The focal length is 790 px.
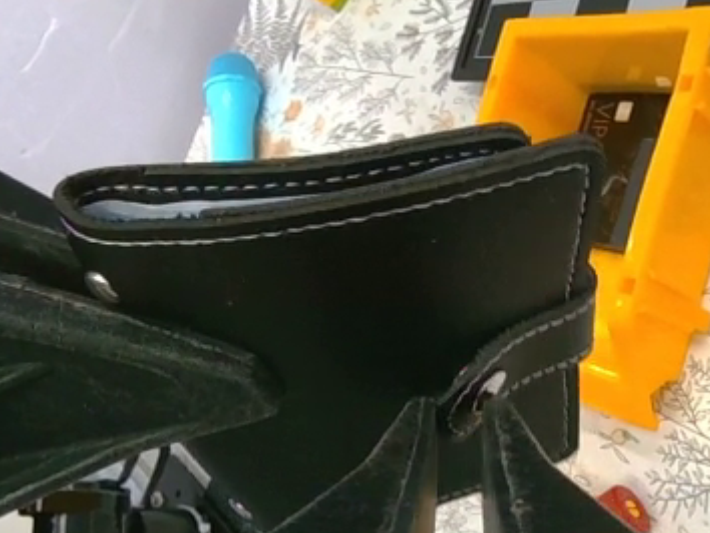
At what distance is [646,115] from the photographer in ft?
1.332

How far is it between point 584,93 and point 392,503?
38.8 centimetres

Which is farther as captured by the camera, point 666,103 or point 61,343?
point 666,103

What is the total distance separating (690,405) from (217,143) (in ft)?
1.550

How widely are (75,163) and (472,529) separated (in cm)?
55.0

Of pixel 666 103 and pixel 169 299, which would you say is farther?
pixel 666 103

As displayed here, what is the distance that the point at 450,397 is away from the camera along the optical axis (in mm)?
137

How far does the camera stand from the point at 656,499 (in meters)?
0.356

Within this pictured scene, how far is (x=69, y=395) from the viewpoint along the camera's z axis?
0.443 feet

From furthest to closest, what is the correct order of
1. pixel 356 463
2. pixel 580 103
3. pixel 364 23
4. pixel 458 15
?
1. pixel 364 23
2. pixel 458 15
3. pixel 580 103
4. pixel 356 463

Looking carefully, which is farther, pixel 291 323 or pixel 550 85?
pixel 550 85

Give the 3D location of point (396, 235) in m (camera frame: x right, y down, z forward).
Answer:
(0.006, -0.004, 0.114)

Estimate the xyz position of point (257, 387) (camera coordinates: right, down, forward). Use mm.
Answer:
(-16, 20, 133)

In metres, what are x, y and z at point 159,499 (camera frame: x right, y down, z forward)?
(-0.162, 0.196, 0.676)

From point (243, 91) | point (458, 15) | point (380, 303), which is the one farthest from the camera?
point (243, 91)

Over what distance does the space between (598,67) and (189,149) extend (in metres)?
0.542

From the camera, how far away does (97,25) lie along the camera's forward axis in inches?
30.39

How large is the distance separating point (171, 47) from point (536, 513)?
791 millimetres

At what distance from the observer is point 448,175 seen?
0.112 metres

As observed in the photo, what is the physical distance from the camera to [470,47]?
509 millimetres

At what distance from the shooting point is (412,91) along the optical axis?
57.6 centimetres

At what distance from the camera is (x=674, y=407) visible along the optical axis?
1.186 feet

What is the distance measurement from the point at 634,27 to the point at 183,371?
29.0cm
